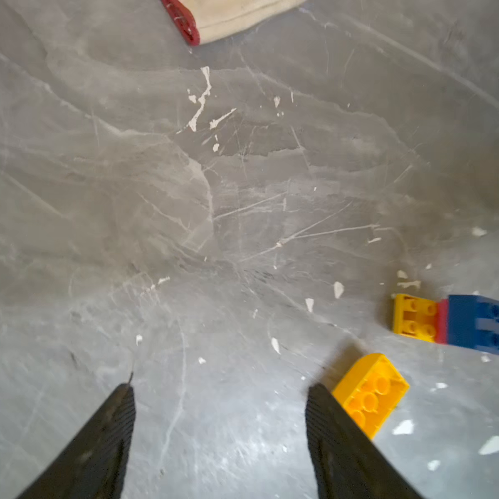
Is the beige glove inside 120 mm of the manipulator's finger tips? True or false?
false
I want to know how far the blue brick seen at (x=484, y=319) is from the camera. Tell me briefly.
183 mm from the camera.
How far left or right should I steer the arm to line up with the blue brick seen at (x=484, y=319)? Tell me briefly.
176 mm to the right, more or less.
